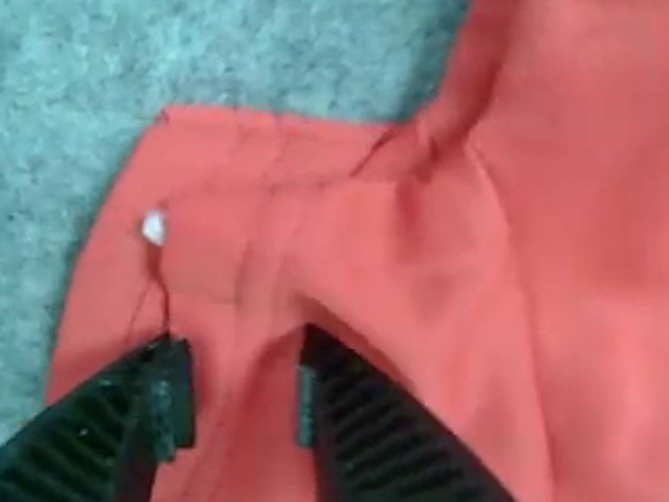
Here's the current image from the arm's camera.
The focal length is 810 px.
depth at pixel (273, 225) ... 4.6 inches
viewer distance to the red shirt at (627, 159) ... 4.7 inches
camera depth of pixel (228, 105) ... 4.4 inches
estimated depth of pixel (203, 139) ... 4.4 inches
camera range to pixel (48, 152) ... 4.3 inches
the red shirt at (627, 159) → pixel (228, 105) length ... 2.2 inches
distance from pixel (203, 139) to pixel (273, 225) ... 0.6 inches
pixel (502, 358) distance to camera ... 5.2 inches
